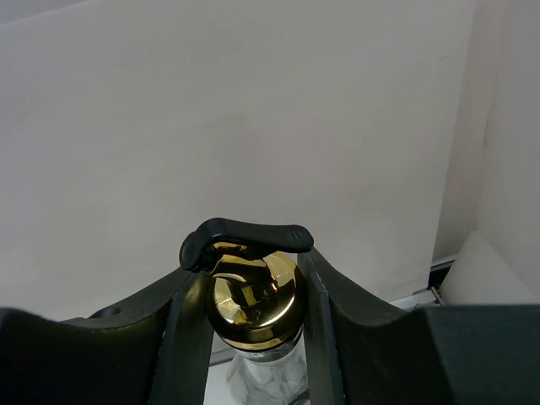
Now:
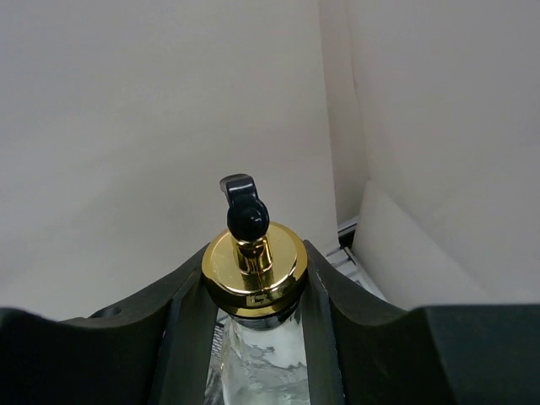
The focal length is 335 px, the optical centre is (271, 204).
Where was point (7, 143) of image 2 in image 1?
[168, 176]
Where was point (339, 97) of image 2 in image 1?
[463, 151]
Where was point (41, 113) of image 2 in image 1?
[200, 154]
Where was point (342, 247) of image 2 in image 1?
[429, 288]
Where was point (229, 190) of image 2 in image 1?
moved
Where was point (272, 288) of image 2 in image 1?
moved
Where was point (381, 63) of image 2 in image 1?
[526, 132]
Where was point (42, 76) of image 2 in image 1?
[209, 125]
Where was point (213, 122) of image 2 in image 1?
[339, 168]
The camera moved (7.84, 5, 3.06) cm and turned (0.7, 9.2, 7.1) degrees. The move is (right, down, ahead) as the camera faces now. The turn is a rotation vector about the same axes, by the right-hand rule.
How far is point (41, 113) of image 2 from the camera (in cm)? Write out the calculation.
Match in image 1: (200, 154)
Lens distortion: small
Without the rotation = (200, 154) rotated by (-0.7, -9.2, -7.1) degrees = (136, 169)
Shift in x = 136 - 41 = 95 px
Pixels from centre = 136 - 271 = -135 px
Depth = (focal length · move right - pixels from centre · move ahead) / shift = (335 · 7.84 - (-135) · 3.06) / 95 = (2626.4 - (-413.1)) / 95 = 3039.5 / 95 = 32.0 cm
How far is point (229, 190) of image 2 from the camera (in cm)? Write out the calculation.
Match in image 1: it moved, so can't triangulate
Depth by eye ≈ 10.0 cm
